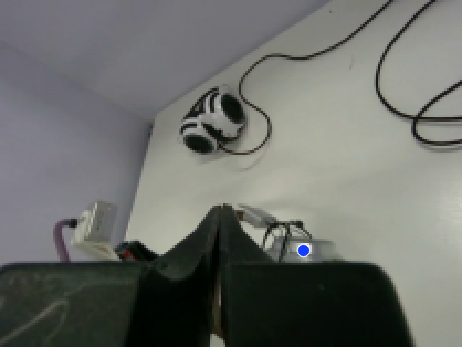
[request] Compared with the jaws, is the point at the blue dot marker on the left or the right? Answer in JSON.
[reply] {"value": "right"}
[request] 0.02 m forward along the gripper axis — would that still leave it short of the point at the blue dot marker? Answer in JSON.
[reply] {"value": true}
